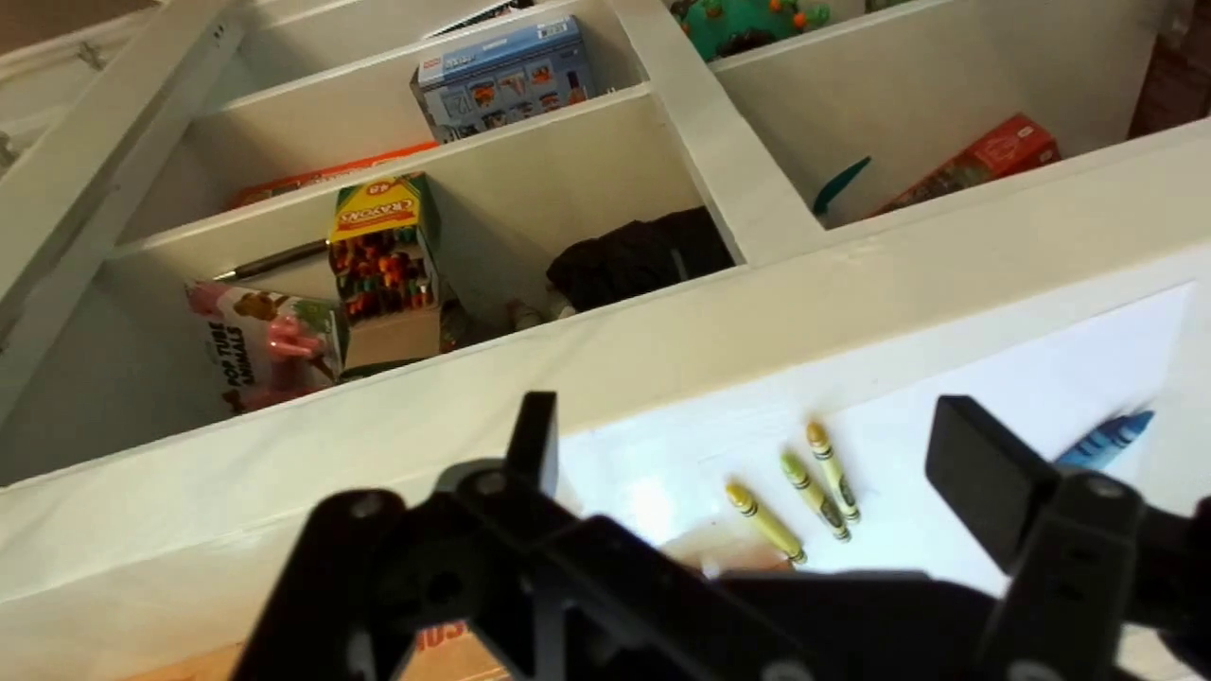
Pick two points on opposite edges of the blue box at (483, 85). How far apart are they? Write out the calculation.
True size ≈ 19.7 cm
Opposite edges: (420, 105), (586, 53)
Size in the image = √((586 - 420)² + (105 - 53)²) = 174 px
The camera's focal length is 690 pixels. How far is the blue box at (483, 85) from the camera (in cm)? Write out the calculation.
Depth = focal length × true size / size in the image = 690 × 19.7 / 174 = 78.1 cm
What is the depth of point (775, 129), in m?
0.648
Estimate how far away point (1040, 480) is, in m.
0.124
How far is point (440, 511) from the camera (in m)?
0.115
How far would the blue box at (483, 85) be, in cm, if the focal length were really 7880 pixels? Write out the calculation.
Depth = focal length × true size / size in the image = 7880 × 19.7 / 174 = 892.2 cm
